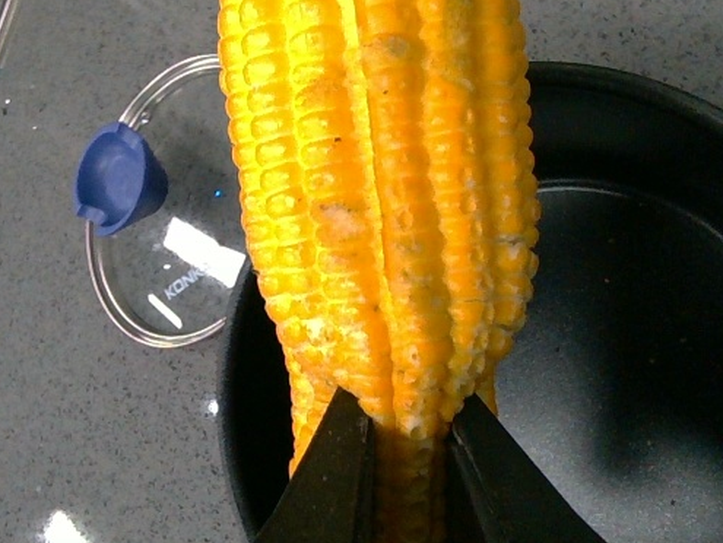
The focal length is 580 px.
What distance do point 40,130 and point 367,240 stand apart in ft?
1.51

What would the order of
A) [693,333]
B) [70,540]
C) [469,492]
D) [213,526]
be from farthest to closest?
1. [70,540]
2. [213,526]
3. [693,333]
4. [469,492]

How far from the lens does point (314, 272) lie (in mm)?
88

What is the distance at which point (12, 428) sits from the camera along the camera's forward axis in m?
0.41

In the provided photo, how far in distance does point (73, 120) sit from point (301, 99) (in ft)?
1.33

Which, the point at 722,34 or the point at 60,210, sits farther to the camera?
the point at 60,210

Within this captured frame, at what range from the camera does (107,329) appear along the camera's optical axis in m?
0.36

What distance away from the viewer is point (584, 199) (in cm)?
21.7

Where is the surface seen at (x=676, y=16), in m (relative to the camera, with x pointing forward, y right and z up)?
(0.209, 0.113, 0.092)

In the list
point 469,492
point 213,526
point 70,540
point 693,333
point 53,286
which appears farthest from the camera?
point 53,286

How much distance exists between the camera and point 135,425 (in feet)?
1.10

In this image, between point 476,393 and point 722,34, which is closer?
point 476,393

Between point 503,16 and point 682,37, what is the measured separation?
15.9 cm

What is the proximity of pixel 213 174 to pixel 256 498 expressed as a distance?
0.20m

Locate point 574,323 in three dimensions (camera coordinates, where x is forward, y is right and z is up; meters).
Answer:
(0.214, 0.077, -0.019)

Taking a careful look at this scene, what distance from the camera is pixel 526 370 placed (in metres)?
0.22

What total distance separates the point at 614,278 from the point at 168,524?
25.6 centimetres

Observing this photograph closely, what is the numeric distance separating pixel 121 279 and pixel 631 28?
1.007ft

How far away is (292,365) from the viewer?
0.10m

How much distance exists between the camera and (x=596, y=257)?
0.21m

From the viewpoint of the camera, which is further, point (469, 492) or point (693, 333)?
point (693, 333)

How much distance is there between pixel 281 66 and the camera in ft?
0.28

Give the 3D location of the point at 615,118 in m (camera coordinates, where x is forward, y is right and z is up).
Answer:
(0.155, 0.067, 0.041)
